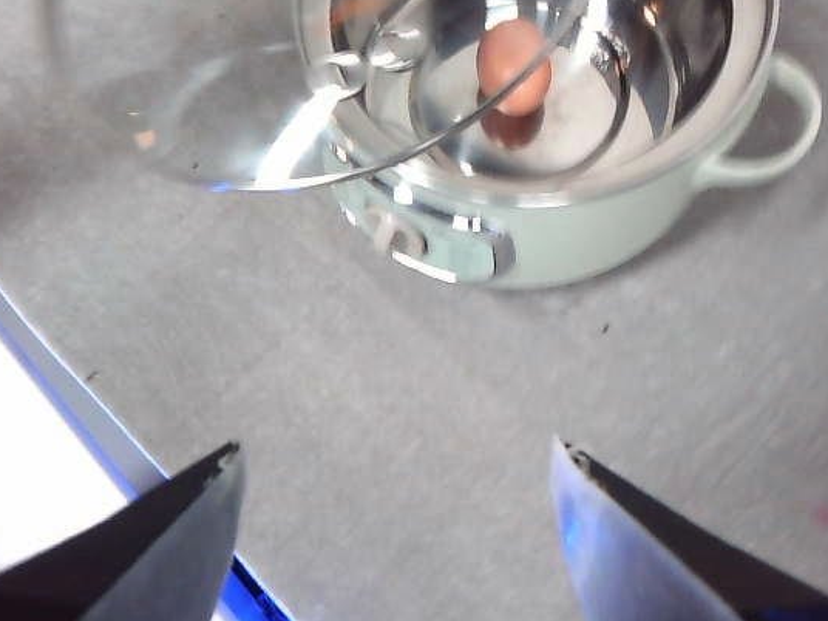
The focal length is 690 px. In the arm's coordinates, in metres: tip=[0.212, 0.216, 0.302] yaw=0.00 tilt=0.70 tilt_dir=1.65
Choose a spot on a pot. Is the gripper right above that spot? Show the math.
Pot: pixel (584, 221)
Spot straight below the gripper: (440, 530)
Error right in the image: about 0.073 m
Error up in the image: about 0.138 m
Image right, in the arm's axes = (cos(yaw), sin(yaw)) = (cos(0.00), sin(0.00)) = (1.000, 0.000)
Image up, in the arm's axes = (-sin(yaw), cos(yaw)) = (0.000, 1.000)
Move = error right * image right + error up * image up = 0.073 * (1.000, 0.000) + 0.138 * (0.000, 1.000) = (0.073, 0.138) m
Goal = tip + move = (0.212, 0.216) + (0.073, 0.138) = (0.285, 0.354) m
Distance to move = sqrt(0.073^2 + 0.138^2) = 0.156 m
Lined up (within 0.02 m)? 0.156 >= 0.02, so no
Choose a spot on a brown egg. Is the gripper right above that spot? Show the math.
Brown egg: pixel (513, 68)
Spot straight below the gripper: (440, 530)
Error right in the image: about 0.045 m
Error up in the image: about 0.248 m
Image right, in the arm's axes = (cos(yaw), sin(yaw)) = (cos(0.00), sin(0.00)) = (1.000, 0.000)
Image up, in the arm's axes = (-sin(yaw), cos(yaw)) = (0.000, 1.000)
Move = error right * image right + error up * image up = 0.045 * (1.000, 0.000) + 0.248 * (0.000, 1.000) = (0.045, 0.248) m
Goal = tip + move = (0.212, 0.216) + (0.045, 0.248) = (0.257, 0.464) m
Distance to move = sqrt(0.045^2 + 0.248^2) = 0.252 m
Lined up (within 0.02 m)? 0.252 >= 0.02, so no
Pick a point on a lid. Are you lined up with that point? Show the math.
Lid: pixel (213, 110)
Spot straight below the gripper: (440, 530)
Error right in the image: about -0.160 m
Error up in the image: about 0.289 m
Image right, in the arm's axes = (cos(yaw), sin(yaw)) = (cos(0.00), sin(0.00)) = (1.000, 0.000)
Image up, in the arm's axes = (-sin(yaw), cos(yaw)) = (0.000, 1.000)
Move = error right * image right + error up * image up = -0.160 * (1.000, 0.000) + 0.289 * (0.000, 1.000) = (-0.160, 0.289) m
Goal = tip + move = (0.212, 0.216) + (-0.160, 0.289) = (0.052, 0.505) m
Distance to move = sqrt((-0.160)^2 + 0.289^2) = 0.330 m
Lined up (within 0.02 m)? 0.330 >= 0.02, so no
